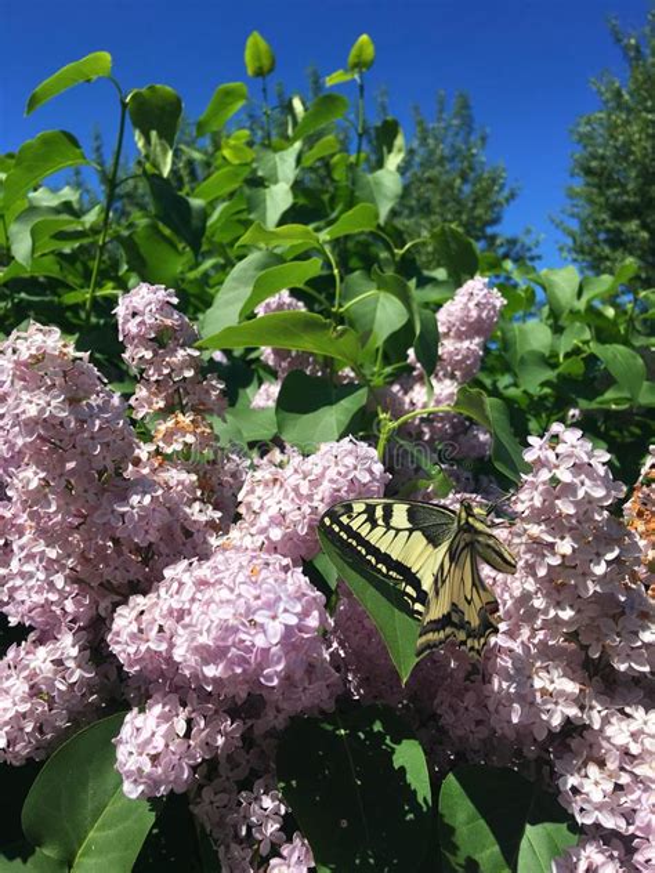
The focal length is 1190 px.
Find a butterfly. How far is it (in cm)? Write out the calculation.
Location: (426, 562)
Edges: (337, 503), (496, 612)
Size in the image = √((496 − 337)² + (612 − 503)²) = 193 px
Physical size ≈ 6.8 cm
Distance from the camera = focal length × physical size / size in the image = 1190 × 6.8 / 193 = 41.9 cm
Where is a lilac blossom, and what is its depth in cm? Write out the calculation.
Location: (303, 495)
Edges: (231, 535), (375, 452)
Size in the image = √((375 − 231)² + (535 − 452)²) = 166 px
Physical size ≈ 6.2 cm
Distance from the camera = focal length × physical size / size in the image = 1190 × 6.2 / 166 = 44.4 cm
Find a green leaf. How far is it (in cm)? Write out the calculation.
Location: (290, 336)
Edges: (202, 340), (357, 340)
Size in the image = 357 − 202 = 155 px
Physical size ≈ 6.8 cm
Distance from the camera = focal length × physical size / size in the image = 1190 × 6.8 / 155 = 52.2 cm
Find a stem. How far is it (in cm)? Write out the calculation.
Location: (107, 210)
Edges: (87, 326), (123, 97)
Size in the image = √((123 − 87)² + (326 − 97)²) = 232 px
Physical size ≈ 12.2 cm
Distance from the camera = focal length × physical size / size in the image = 1190 × 12.2 / 232 = 62.6 cm
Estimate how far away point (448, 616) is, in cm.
41.5
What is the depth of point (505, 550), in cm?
41.9
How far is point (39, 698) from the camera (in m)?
0.44
